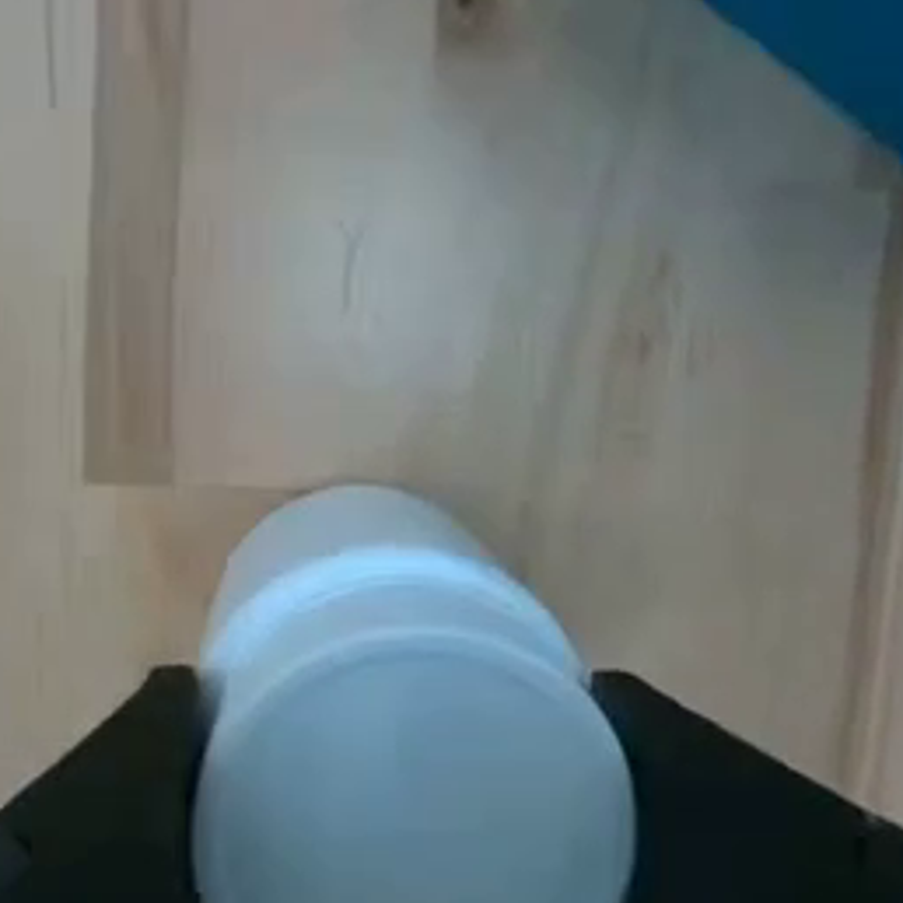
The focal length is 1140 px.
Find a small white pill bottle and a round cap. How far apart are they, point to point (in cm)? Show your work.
Small white pill bottle: pixel (397, 775), depth ≈ 8.7 cm
Round cap: pixel (229, 827), depth ≈ 8.8 cm
Gap across the image ≈ 1.4 cm
Depth gap = 8.8 - 8.7 = 0.1 cm
Distance = sqrt(gap across the image^2 + depth gap^2) = sqrt(1.4^2 + 0.1^2) = 1.4 cm
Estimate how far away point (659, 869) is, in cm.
8.6
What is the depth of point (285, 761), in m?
0.088
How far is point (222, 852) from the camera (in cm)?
8.8
